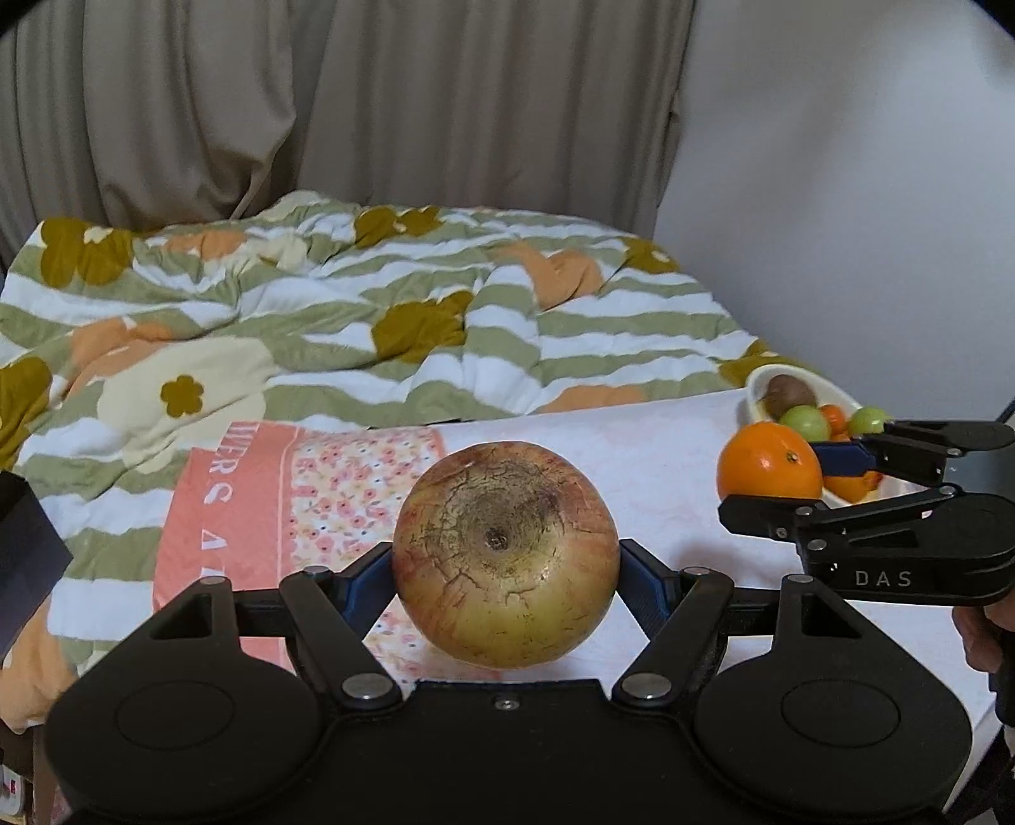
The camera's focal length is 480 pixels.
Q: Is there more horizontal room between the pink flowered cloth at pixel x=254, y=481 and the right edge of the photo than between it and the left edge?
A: yes
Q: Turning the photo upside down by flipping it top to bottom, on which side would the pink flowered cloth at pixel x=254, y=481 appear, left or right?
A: left
